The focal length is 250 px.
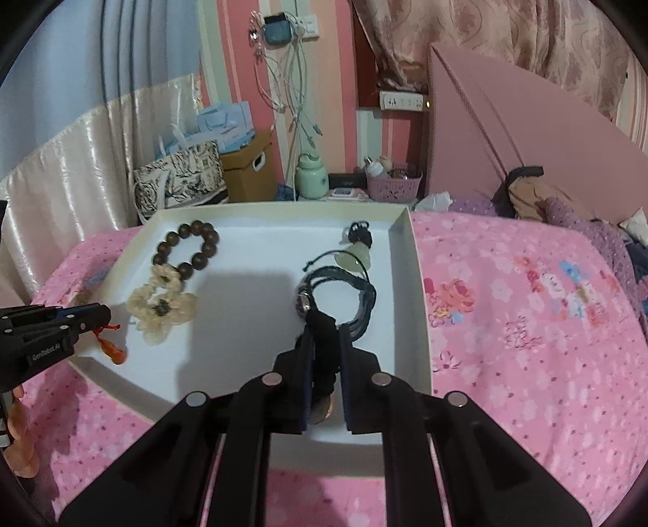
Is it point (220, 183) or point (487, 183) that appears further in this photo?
point (487, 183)

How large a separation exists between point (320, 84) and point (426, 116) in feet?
1.213

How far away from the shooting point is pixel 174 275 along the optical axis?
0.211m

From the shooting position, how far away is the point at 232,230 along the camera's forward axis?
29.1 cm

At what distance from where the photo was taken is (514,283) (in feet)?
0.640

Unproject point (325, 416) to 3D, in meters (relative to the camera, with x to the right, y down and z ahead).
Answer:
(0.000, 0.075, 0.109)

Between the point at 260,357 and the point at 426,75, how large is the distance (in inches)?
36.08

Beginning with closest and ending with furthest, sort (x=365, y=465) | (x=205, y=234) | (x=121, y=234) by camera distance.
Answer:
1. (x=365, y=465)
2. (x=205, y=234)
3. (x=121, y=234)

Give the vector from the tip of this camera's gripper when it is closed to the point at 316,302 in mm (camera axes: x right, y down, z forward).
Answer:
(-8, -5, 86)

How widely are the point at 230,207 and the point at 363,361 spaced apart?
0.827ft

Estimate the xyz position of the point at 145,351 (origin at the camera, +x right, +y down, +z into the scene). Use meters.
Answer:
(-0.171, 0.081, 0.184)

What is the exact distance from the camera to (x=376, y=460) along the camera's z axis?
0.400 ft

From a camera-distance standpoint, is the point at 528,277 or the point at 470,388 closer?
the point at 470,388

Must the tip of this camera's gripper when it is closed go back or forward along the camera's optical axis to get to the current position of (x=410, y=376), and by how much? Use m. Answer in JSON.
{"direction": "forward", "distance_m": 0.026}

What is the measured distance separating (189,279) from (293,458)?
0.203 metres

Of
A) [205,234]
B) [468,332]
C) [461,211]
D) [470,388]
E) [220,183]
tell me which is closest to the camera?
[470,388]

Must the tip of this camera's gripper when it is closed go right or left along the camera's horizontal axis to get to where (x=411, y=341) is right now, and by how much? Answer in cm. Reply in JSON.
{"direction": "right", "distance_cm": 6.3}

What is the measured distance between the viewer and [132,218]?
0.466 metres

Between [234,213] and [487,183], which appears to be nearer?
[234,213]

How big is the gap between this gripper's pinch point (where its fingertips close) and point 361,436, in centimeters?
8.0

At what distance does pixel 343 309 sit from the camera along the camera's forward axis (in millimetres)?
207

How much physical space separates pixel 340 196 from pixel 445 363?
2.568 feet

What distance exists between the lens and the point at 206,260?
24.9 cm

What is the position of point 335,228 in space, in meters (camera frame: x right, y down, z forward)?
(0.012, -0.043, 0.277)

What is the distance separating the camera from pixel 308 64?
619mm

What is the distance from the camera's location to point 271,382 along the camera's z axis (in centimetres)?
7.1

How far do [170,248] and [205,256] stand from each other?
0.070m
